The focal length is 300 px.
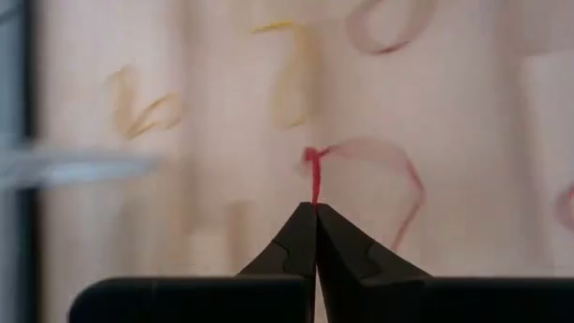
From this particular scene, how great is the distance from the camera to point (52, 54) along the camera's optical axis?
0.408 m

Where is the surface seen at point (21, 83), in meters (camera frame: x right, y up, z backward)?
(-0.360, 0.105, -0.408)

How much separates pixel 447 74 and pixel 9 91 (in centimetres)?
52.8

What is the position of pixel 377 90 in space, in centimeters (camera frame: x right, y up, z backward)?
(6.6, 5.2, -22.2)

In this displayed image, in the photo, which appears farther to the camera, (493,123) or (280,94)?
(280,94)

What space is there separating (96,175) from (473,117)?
38.4 centimetres

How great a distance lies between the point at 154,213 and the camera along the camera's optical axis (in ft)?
1.021

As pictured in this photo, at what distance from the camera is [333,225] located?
0.086 metres

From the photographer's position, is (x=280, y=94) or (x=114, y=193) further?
(x=114, y=193)

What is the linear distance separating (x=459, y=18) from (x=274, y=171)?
17.2cm

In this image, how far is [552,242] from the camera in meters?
0.174

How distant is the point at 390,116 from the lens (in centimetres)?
21.7

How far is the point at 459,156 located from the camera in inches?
7.74

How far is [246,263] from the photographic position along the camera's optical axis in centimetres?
26.1

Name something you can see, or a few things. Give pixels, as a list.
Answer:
- thin reddish rubber band (379, 178)

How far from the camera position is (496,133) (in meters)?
0.189

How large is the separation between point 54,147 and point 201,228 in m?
0.264

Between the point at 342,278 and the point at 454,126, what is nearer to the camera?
the point at 342,278
